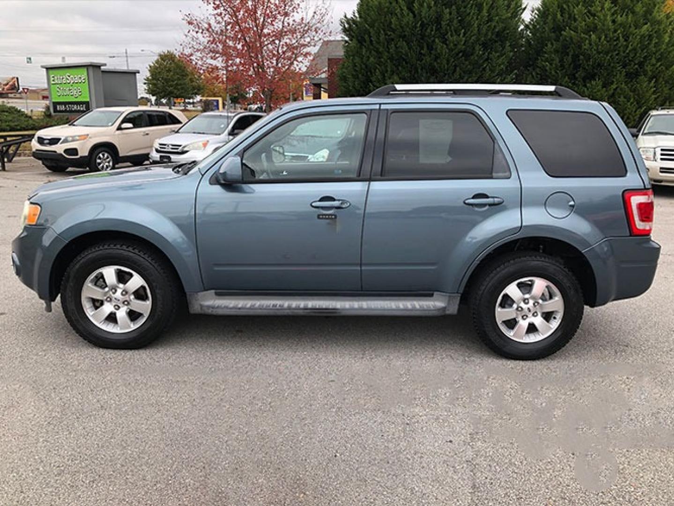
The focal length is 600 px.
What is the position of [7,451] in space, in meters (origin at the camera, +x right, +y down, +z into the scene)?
(-1.69, 1.02, 3.06)

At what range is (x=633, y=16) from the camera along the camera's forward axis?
14.2 metres

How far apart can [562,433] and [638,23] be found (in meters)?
14.0

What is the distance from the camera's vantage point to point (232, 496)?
2752mm

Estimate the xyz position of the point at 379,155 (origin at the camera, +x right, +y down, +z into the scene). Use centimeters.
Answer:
(30, -68, 418)

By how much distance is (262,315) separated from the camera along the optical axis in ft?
14.2

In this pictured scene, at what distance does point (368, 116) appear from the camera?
4.24 meters

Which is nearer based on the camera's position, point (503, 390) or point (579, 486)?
point (579, 486)

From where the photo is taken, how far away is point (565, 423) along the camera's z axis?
342cm

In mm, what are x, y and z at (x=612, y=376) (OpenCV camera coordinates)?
(1860, 834, 4039)

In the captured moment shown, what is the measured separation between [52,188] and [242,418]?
235cm

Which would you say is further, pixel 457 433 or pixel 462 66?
pixel 462 66

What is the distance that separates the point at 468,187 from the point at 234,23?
16.5 metres

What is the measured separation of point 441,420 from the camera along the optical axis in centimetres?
343

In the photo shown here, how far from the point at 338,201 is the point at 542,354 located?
1.80 m

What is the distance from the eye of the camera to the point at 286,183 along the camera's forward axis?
4164 mm

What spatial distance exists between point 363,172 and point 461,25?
37.1 feet

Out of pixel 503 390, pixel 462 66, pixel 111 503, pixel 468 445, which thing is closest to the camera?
pixel 111 503

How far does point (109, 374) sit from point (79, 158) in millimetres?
12126

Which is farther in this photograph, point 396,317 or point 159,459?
point 396,317

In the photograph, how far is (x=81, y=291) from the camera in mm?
4266

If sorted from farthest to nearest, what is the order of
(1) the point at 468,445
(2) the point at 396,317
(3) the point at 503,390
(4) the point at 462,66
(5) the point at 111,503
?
(4) the point at 462,66 > (2) the point at 396,317 > (3) the point at 503,390 > (1) the point at 468,445 > (5) the point at 111,503

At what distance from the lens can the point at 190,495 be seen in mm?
2756
